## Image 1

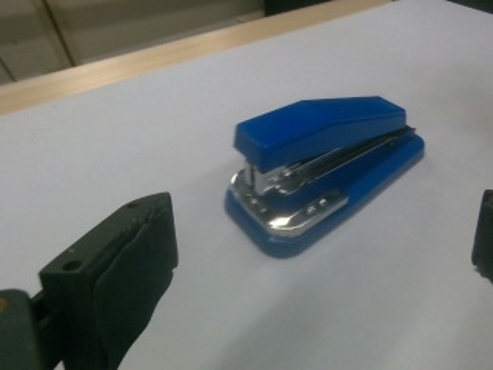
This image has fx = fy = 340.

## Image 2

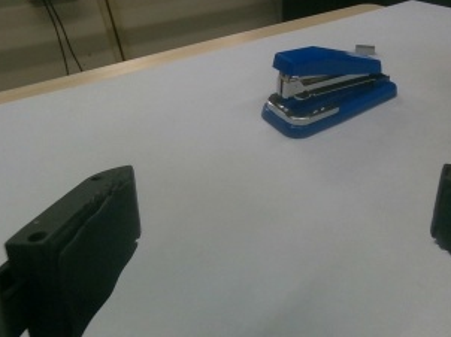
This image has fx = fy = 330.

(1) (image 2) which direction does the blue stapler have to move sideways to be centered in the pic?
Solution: Left.
